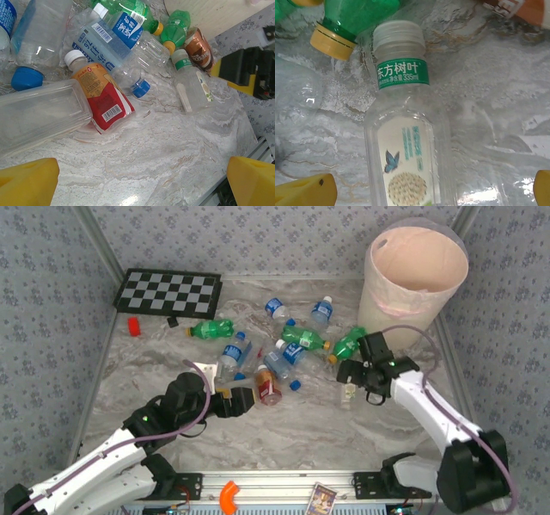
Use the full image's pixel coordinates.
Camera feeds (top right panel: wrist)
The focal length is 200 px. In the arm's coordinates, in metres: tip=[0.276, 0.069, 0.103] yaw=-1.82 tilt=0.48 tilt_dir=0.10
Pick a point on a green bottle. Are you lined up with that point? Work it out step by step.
Green bottle: at (355, 7)
Where the gripper would land: (451, 145)
Gap right in the image ≈ -0.061 m
Gap up in the image ≈ 0.105 m
Image right, in the arm's axes = (cos(yaw), sin(yaw)) = (cos(-1.82), sin(-1.82)) = (-0.247, -0.969)
Image up, in the arm's axes = (-sin(yaw), cos(yaw)) = (0.969, -0.247)
Move = gap right × image right + gap up × image up = -0.061 × (-0.247, -0.969) + 0.105 × (0.969, -0.247) = (0.117, 0.033) m
Goal = tip + move = (0.276, 0.069) + (0.117, 0.033) = (0.393, 0.102) m
Distance to move = √(0.117² + 0.033²) = 0.122 m
Lined up (within 0.02 m)? 0.122 ≥ 0.02, so no
